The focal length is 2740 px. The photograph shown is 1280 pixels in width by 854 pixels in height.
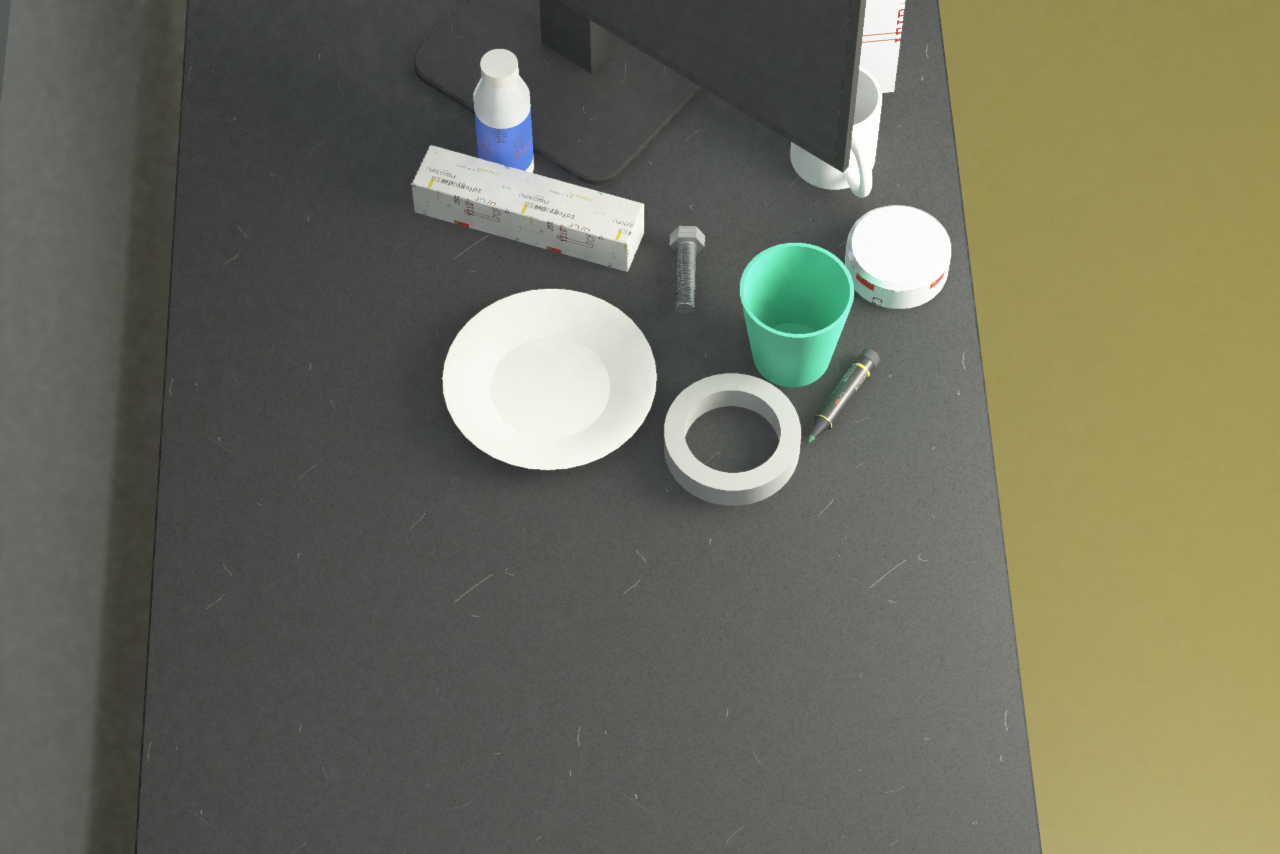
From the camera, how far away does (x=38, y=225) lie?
191.4 centimetres

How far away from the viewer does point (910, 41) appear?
2.385m

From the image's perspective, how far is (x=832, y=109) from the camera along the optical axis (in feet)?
7.006

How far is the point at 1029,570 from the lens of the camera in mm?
2952

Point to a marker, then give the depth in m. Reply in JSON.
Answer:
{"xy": [844, 392], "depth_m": 2.180}

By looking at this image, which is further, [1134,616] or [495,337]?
[1134,616]

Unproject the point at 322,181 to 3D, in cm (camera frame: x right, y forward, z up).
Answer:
(-26.7, 230.8, 20.7)

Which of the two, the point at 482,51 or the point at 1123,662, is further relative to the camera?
the point at 1123,662

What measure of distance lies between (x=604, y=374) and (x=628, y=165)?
0.209 m

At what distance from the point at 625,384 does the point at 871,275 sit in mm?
219

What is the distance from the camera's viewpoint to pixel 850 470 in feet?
7.089

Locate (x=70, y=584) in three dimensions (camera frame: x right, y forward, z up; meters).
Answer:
(-0.413, 1.987, -0.114)

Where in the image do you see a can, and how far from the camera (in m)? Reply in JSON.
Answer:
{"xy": [898, 256], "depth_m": 2.224}

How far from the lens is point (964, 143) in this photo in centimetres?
325.0

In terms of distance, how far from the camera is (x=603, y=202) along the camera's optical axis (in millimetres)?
2245

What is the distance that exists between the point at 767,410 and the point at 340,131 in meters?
0.458

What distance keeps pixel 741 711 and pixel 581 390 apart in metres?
0.307

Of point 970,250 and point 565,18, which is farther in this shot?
point 970,250

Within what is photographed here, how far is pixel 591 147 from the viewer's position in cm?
231.3
